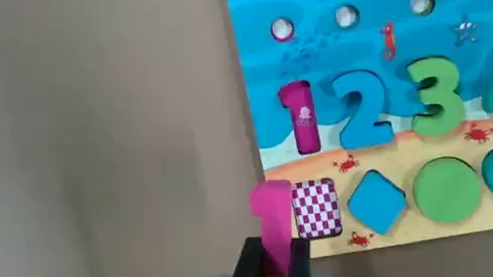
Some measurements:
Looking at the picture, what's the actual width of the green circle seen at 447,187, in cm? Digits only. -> 3.5
